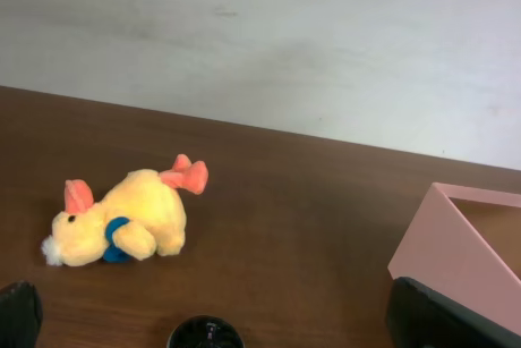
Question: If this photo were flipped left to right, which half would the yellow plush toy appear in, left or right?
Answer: Right.

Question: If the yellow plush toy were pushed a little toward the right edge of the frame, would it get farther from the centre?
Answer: No.

